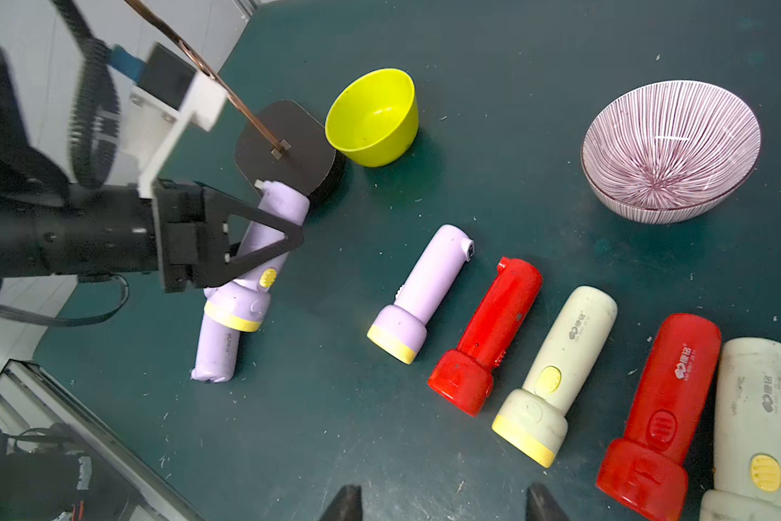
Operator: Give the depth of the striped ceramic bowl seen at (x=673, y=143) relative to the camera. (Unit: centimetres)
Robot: 30
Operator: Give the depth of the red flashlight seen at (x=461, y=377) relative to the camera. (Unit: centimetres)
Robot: 26
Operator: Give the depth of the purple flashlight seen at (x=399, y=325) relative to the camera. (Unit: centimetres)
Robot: 30
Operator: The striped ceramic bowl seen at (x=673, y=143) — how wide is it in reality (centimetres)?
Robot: 13
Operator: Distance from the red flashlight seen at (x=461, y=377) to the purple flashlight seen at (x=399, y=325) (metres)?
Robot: 0.07
